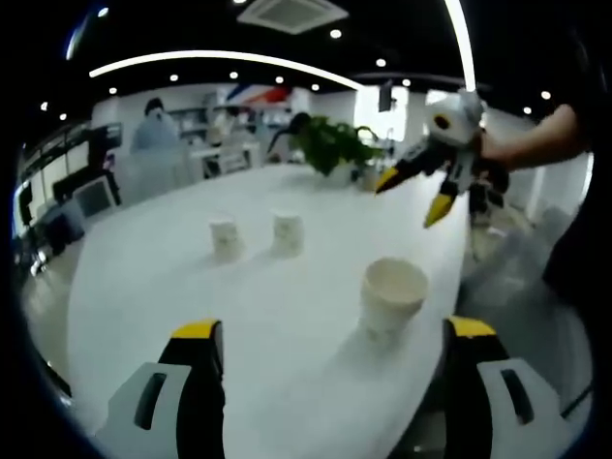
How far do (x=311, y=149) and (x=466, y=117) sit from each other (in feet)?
2.234

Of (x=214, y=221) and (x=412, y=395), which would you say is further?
(x=214, y=221)

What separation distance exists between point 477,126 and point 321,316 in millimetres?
346

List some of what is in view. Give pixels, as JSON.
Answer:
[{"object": "white counter", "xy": [151, 287]}]

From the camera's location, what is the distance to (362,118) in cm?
505.2

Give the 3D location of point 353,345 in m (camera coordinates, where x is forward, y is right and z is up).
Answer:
(0.232, 0.059, -0.150)

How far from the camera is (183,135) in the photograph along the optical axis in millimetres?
3797

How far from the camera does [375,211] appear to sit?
62.9 centimetres

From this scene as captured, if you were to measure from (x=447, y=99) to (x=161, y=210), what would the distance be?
0.911 metres

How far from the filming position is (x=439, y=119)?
19.6 centimetres

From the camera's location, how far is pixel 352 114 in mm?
5207

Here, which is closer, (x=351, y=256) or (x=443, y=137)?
(x=443, y=137)

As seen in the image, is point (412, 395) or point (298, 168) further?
point (298, 168)

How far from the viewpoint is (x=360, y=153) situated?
0.776 metres

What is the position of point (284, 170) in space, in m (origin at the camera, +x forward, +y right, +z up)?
(1.176, -0.132, 0.343)

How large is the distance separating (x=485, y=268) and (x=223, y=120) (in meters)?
5.227

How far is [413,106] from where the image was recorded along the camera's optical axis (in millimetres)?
4167

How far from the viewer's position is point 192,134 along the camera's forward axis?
394.8 centimetres
